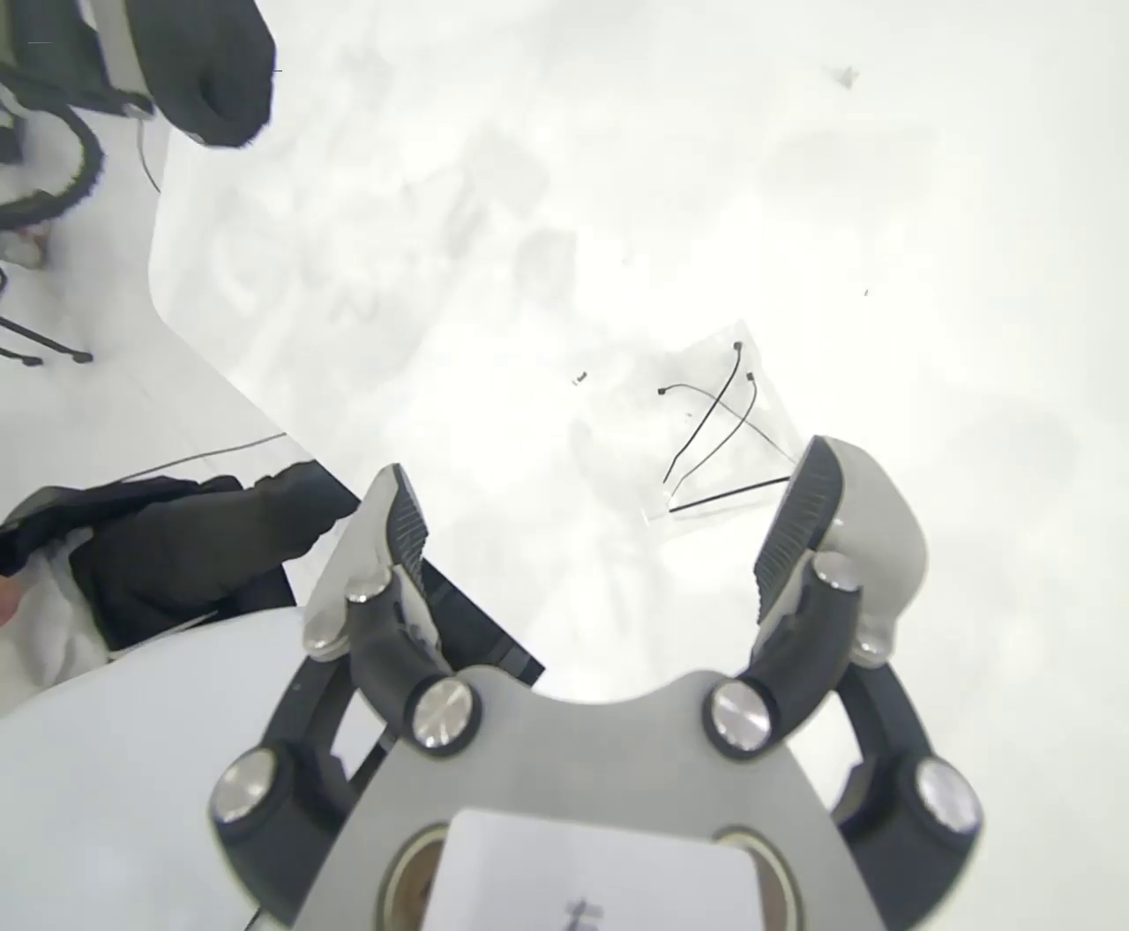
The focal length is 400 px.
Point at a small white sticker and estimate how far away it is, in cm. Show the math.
Position in the image: (588, 881)
Endpoints: (437, 871), (757, 871)
Span in the image = 757 - 437 = 320 px
Physical span: about 3.6 cm
Distance from the camera = focal length * physical span / span in the image = 400 * 3.6 / 320 = 4.5 cm
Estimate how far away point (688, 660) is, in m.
0.268
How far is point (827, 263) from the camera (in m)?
0.211
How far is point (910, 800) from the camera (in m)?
0.058
